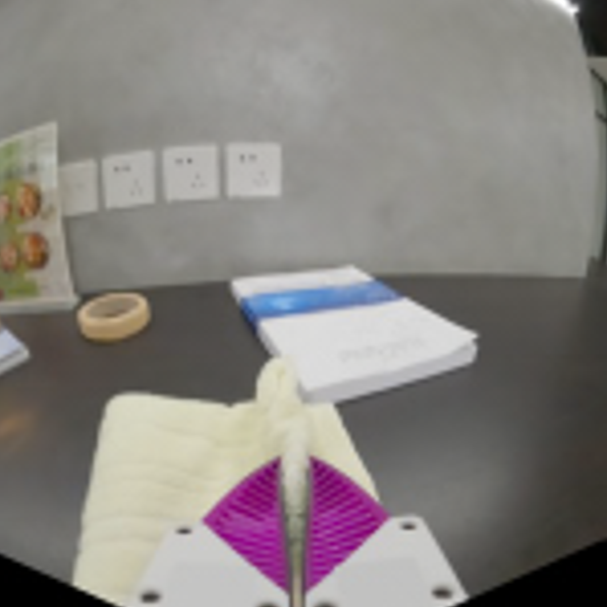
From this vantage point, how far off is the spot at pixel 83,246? 52.2cm
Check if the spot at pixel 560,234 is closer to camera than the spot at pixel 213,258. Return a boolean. false
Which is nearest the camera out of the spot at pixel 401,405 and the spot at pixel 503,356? the spot at pixel 401,405
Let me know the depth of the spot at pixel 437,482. 21.8cm
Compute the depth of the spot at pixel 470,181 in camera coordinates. 63.0cm
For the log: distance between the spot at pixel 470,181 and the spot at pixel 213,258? 51.6cm
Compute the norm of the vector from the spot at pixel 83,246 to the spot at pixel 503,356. 65.5cm
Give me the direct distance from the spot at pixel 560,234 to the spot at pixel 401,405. 76.4cm
